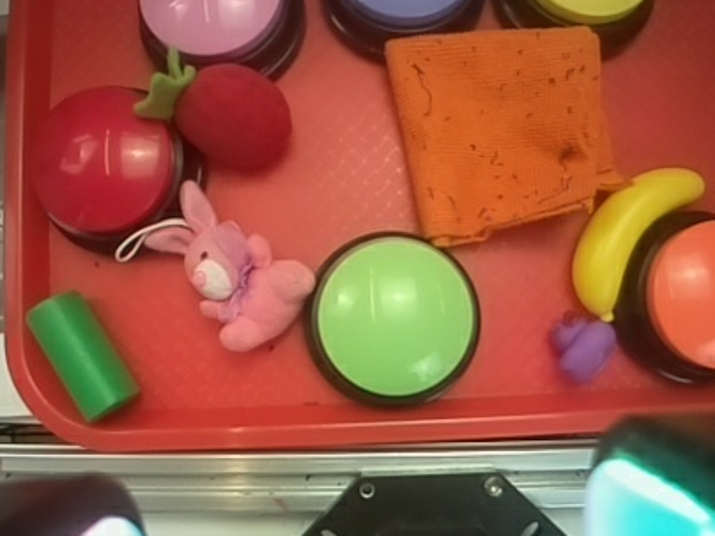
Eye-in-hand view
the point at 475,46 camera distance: 28.7 cm
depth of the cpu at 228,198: Can't see any cpu
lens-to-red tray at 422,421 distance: 28.5 cm
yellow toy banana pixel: 630,236
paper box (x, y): Not in this picture
